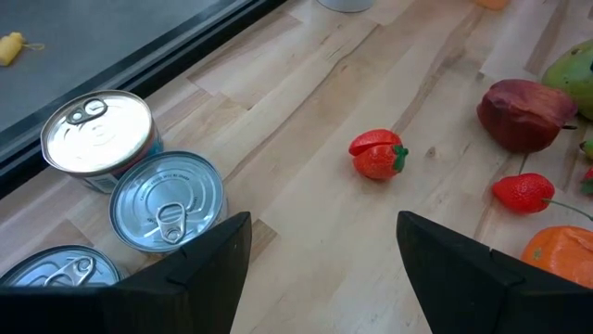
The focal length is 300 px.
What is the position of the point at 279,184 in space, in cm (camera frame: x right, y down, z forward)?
(-1.8, 1.3, 27.9)

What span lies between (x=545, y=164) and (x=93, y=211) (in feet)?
1.437

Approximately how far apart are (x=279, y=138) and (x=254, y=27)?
0.181 m

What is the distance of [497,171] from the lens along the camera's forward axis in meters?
0.300

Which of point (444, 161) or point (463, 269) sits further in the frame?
point (444, 161)

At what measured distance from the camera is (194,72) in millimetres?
344

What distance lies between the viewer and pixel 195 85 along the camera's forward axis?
335mm

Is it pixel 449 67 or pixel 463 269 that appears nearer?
pixel 463 269

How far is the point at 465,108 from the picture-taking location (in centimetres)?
34.1

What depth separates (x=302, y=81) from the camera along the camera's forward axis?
34.8cm

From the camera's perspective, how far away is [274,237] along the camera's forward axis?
0.830 feet

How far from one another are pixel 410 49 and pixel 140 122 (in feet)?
1.089

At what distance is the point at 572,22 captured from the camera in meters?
0.438

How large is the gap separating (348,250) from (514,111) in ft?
0.675

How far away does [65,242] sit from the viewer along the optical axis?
24.2cm

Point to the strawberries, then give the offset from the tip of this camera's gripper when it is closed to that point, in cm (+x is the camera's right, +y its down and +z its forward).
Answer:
(522, 193), offset (18.4, 0.1, 14.9)

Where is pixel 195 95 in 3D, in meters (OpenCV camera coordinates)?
(-0.114, -0.082, 0.328)

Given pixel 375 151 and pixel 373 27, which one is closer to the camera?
pixel 375 151
